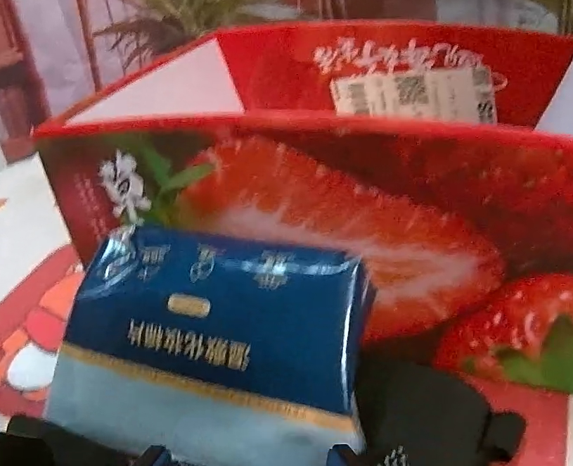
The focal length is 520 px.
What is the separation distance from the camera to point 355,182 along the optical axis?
0.215 metres

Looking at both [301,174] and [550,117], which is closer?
[301,174]

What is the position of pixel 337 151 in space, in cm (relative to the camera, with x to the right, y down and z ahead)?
(2.1, -3.3, 21.0)

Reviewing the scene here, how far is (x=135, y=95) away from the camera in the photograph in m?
0.351

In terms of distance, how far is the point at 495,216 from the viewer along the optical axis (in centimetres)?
19.7

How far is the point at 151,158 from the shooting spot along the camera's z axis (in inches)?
9.77

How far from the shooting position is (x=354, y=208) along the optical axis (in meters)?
0.221

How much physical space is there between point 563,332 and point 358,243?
0.336 ft

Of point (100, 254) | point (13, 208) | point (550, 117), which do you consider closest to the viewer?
point (100, 254)

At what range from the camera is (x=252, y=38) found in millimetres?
434

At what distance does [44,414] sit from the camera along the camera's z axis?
0.246 meters

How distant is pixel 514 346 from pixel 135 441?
18.3 centimetres

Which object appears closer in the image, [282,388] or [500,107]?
[282,388]

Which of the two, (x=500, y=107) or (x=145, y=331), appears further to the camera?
(x=500, y=107)

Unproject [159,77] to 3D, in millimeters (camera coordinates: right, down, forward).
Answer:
(-92, -119, 375)

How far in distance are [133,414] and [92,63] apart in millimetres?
718

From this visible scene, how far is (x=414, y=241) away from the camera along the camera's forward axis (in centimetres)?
21.8

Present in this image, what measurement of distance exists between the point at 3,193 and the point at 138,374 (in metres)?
0.443

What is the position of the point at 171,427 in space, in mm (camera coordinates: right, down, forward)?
(-50, 84, 214)

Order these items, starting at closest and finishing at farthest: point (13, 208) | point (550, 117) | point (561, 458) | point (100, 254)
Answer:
point (561, 458) < point (100, 254) < point (550, 117) < point (13, 208)

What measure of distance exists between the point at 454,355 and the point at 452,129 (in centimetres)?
11.4

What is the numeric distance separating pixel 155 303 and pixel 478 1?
51.8 cm

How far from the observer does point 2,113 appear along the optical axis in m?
0.927
